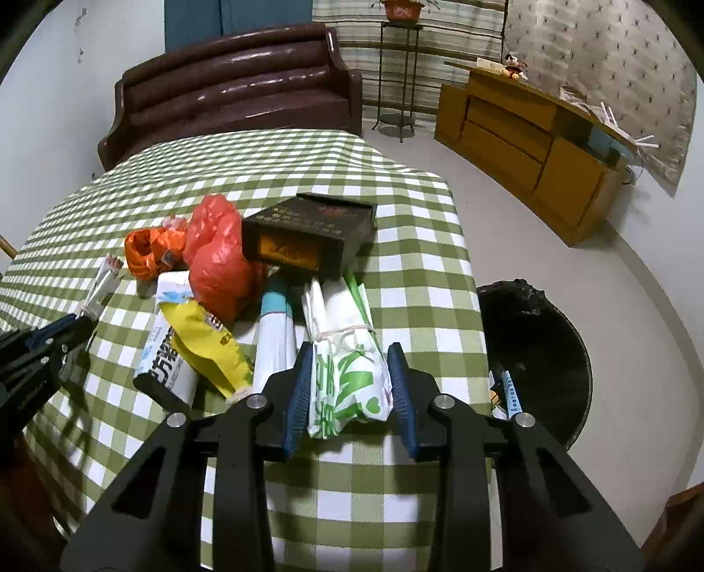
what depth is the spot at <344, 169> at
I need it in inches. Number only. 10.0
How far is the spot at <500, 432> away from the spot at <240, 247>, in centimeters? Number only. 13.4
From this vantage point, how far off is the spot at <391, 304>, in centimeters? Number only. 14.4
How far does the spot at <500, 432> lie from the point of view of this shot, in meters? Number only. 0.063
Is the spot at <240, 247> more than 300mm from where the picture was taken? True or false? false
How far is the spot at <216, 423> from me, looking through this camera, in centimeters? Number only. 6.6
